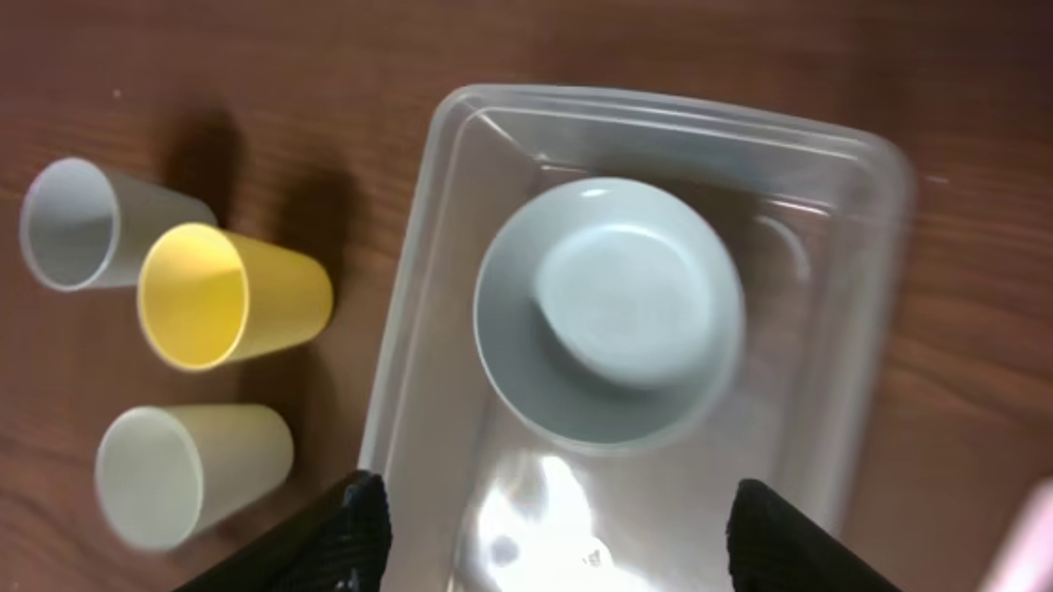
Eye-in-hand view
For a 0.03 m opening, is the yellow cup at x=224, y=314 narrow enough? Nope
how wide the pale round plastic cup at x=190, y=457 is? 0.066 m
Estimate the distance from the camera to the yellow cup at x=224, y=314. 0.349 m
